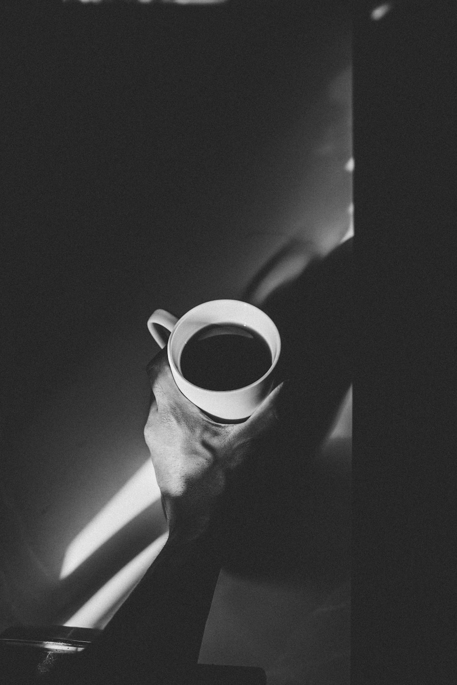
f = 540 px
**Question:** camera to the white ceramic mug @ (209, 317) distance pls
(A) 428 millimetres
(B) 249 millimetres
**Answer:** A

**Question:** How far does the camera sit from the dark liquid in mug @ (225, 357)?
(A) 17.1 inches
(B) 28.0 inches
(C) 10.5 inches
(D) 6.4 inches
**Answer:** A

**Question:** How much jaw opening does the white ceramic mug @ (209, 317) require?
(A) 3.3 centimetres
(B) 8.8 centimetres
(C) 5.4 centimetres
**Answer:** B

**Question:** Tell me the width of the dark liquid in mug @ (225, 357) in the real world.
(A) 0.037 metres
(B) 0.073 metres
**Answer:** B

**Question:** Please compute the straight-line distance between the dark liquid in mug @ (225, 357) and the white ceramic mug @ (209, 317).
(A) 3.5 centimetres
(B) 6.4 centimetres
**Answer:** A

